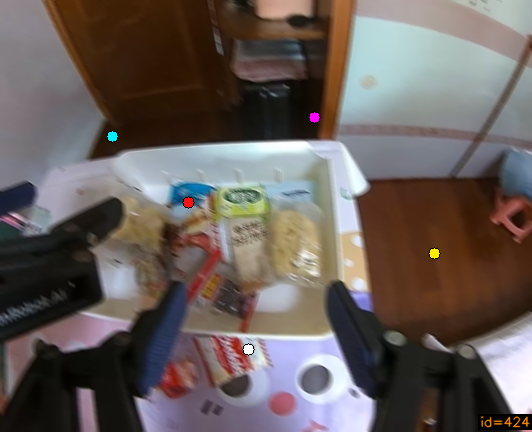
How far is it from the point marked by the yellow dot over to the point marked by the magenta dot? approx 0.801 m
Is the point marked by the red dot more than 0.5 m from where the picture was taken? no
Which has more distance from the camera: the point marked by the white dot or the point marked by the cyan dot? The point marked by the cyan dot is more distant.
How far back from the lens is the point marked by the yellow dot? It's 1.026 m away.
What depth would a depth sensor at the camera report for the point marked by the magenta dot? It's 0.911 m away.
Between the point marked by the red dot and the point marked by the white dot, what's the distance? Looks like 0.222 m.
